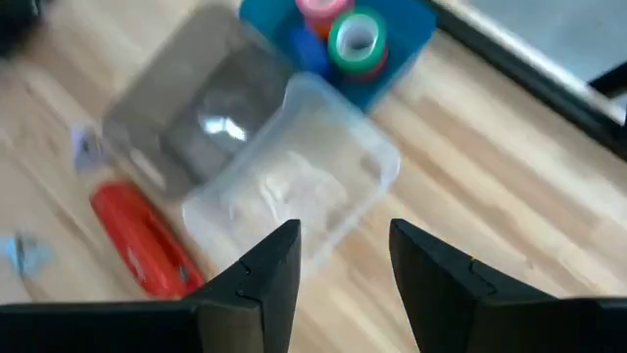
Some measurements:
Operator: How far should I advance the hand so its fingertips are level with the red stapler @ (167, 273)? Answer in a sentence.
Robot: Along the tool axis, the red stapler @ (167, 273) sits beyond the tool tip by 19.3 centimeters.
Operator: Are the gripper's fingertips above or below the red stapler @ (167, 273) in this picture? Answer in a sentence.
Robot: The gripper's fingertips appear above the red stapler @ (167, 273) in the picture.
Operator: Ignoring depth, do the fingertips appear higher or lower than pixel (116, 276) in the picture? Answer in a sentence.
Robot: In the picture, the fingertips appear higher than pixel (116, 276).
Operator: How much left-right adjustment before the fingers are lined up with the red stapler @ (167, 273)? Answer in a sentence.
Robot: With respect to the gripper tips, the lateral displacement of the red stapler @ (167, 273) is 18.0 centimeters to the left.
